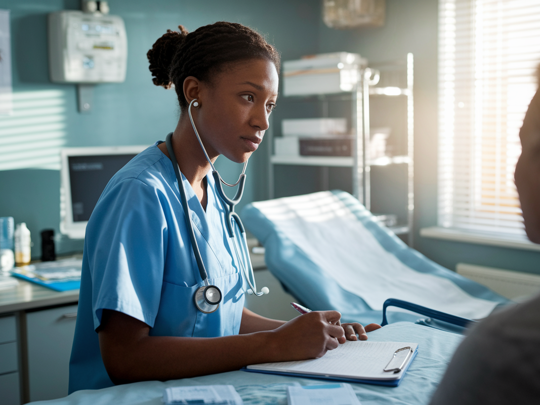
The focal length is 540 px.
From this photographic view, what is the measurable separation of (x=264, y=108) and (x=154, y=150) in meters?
0.25

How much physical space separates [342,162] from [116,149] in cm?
114

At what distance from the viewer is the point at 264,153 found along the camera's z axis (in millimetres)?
3326

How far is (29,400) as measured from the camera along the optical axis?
1874 millimetres

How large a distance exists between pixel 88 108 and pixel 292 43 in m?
1.38

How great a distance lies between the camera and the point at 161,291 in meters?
1.03

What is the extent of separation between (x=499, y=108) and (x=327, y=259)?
120 centimetres

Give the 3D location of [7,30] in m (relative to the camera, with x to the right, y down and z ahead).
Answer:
(-1.16, -0.76, 2.36)

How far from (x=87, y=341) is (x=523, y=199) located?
0.88 m

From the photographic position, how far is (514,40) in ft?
8.73

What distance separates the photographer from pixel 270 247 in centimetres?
226

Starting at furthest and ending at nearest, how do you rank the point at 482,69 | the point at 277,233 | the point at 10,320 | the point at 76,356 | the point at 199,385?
the point at 482,69 → the point at 277,233 → the point at 10,320 → the point at 76,356 → the point at 199,385

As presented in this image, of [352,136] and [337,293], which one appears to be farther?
[352,136]

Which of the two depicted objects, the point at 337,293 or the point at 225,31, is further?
the point at 337,293

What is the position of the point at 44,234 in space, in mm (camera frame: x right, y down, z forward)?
(-1018, 143, 2416)

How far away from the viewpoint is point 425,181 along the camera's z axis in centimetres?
305

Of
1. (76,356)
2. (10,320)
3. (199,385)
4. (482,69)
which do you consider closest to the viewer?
(199,385)

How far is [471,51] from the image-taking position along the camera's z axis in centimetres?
283

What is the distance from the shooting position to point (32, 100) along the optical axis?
8.07ft

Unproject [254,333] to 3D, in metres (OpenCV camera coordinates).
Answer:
(-0.03, 0.25, 1.01)

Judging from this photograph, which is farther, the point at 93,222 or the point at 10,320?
the point at 10,320

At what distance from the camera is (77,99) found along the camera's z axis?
2.59 meters

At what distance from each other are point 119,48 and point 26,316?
134 centimetres
